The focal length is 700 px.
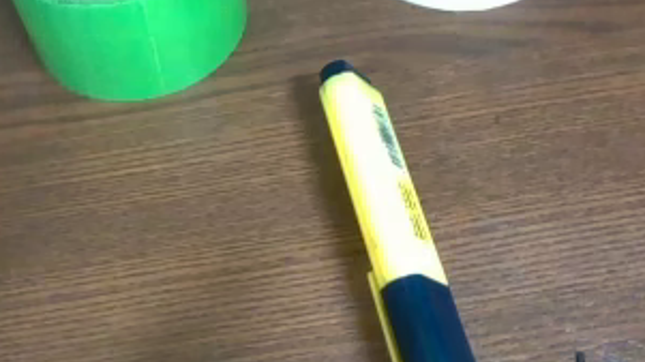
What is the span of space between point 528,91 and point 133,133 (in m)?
0.146

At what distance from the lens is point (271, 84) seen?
10.40 inches

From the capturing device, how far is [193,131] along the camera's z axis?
0.252m

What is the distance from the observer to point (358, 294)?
0.220 m

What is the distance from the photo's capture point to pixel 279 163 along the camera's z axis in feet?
0.804

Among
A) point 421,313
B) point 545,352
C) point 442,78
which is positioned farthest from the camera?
point 442,78

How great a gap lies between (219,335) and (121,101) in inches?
3.99

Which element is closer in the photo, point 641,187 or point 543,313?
point 543,313

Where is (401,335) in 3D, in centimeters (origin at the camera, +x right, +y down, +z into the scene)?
(2.0, 4.1, 19.1)

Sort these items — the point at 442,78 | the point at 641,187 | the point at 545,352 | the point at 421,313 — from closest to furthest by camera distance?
the point at 421,313
the point at 545,352
the point at 641,187
the point at 442,78

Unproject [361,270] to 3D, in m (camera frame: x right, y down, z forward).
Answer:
(0.011, 0.028, 0.224)

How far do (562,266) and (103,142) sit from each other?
0.529 ft

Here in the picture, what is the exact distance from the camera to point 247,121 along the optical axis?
0.836 feet

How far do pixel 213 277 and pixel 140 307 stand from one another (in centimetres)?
2.5

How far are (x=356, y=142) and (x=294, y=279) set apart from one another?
1.88 inches

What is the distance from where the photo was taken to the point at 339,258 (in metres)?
0.226

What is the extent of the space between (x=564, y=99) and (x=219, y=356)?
6.03 inches

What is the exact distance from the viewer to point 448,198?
23.9 centimetres

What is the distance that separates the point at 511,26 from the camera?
28.0 cm

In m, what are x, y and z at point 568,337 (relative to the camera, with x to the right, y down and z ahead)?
(0.071, 0.045, 0.215)

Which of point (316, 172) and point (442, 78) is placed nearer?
point (316, 172)

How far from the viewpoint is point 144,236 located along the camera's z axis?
9.02 inches
